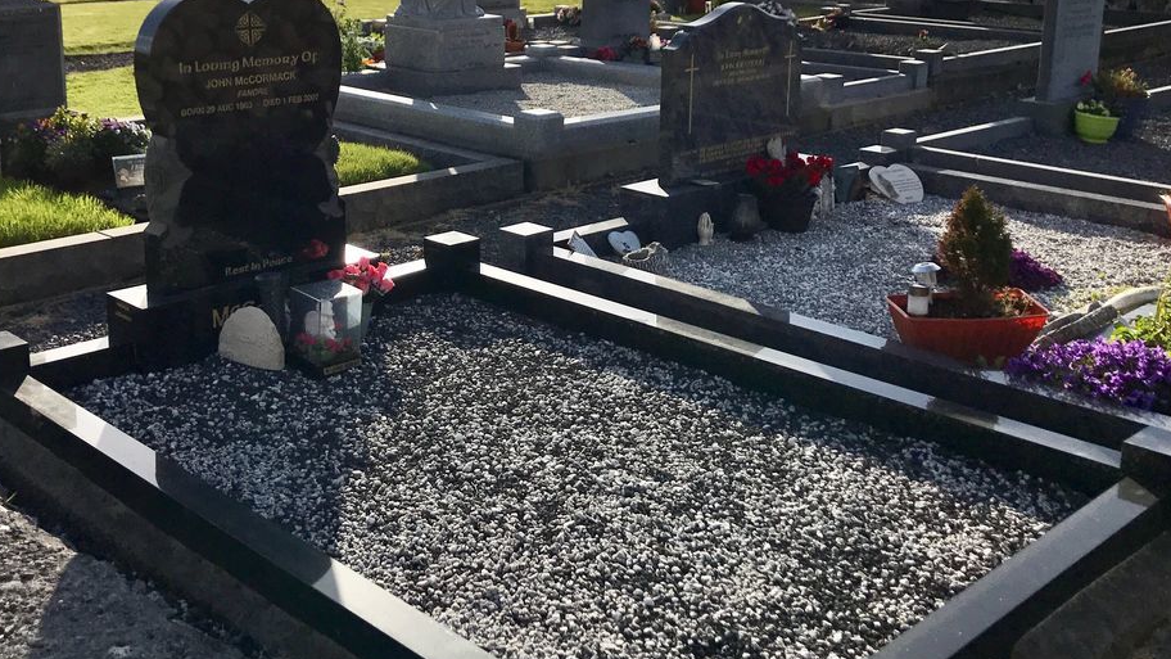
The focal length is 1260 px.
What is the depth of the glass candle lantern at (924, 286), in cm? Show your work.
Endpoints: (926, 261), (917, 317)
Physical span ~ 24.5 cm
Apparent span = sqrt((926 - 917)**2 + (317 - 261)**2) = 57 px
Depth = focal length * physical span / apparent span = 1260 * 24.5 / 57 = 541.6 cm
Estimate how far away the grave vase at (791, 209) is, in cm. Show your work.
Endpoints: (757, 203), (815, 203)
Physical span ~ 35.9 cm
Apparent span = 815 - 757 = 58 px
Depth = focal length * physical span / apparent span = 1260 * 35.9 / 58 = 779.9 cm
